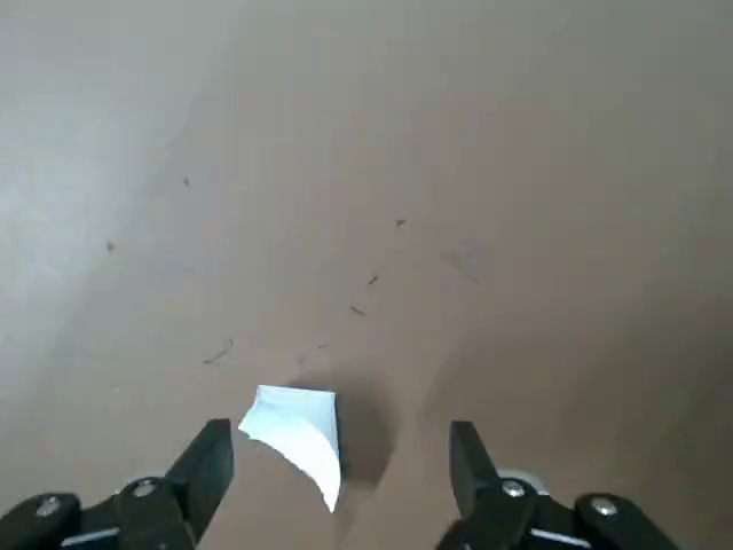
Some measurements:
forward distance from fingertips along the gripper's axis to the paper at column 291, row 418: 8 centimeters
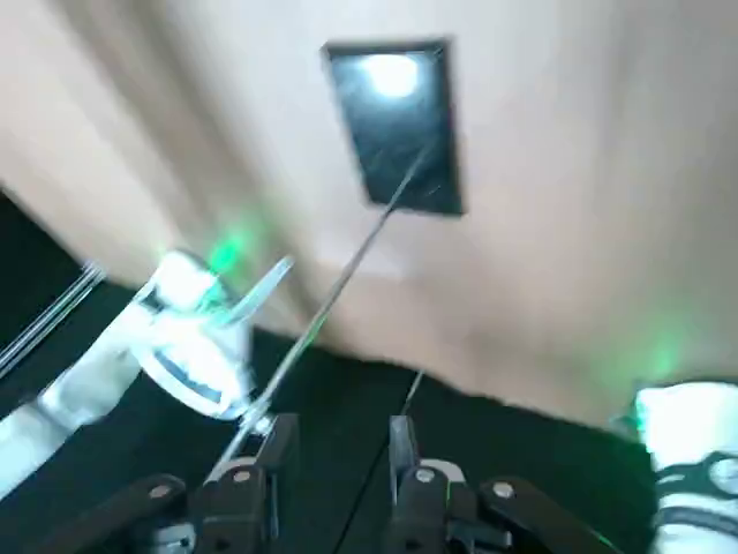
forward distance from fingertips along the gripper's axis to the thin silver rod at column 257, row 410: 21 centimeters
